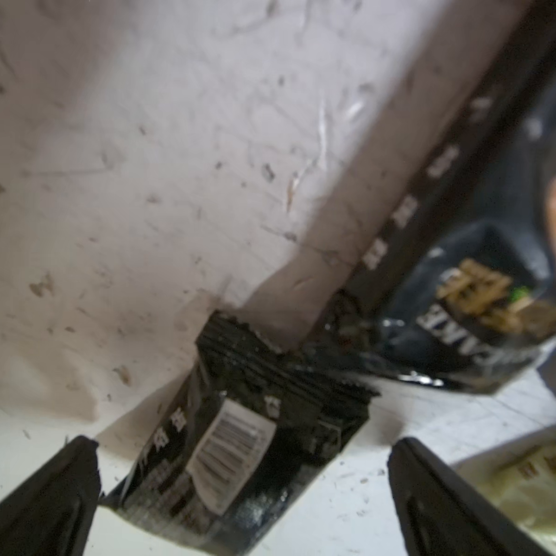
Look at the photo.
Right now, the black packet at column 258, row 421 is 2.9 centimeters from the gripper tips.
